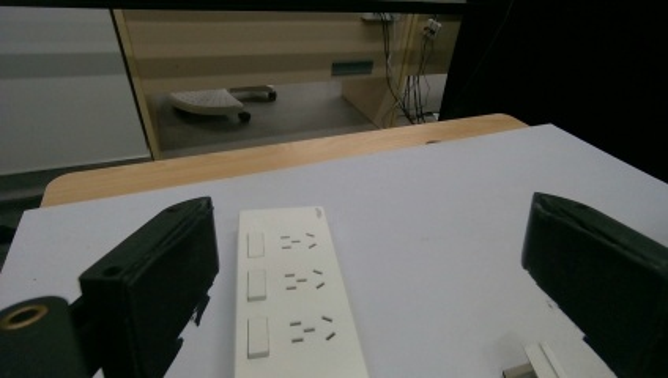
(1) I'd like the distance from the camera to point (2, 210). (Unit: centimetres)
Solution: 121.0 centimetres, roughly.
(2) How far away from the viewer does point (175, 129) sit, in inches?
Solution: 69.0 inches from the camera.
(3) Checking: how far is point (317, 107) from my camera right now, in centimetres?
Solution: Point (317, 107) sits about 211.9 centimetres away.
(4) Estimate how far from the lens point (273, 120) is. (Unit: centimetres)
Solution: Somewhere near 193.4 centimetres.
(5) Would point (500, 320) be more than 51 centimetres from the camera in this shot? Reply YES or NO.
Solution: NO.
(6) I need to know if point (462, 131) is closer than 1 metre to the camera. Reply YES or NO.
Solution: YES.
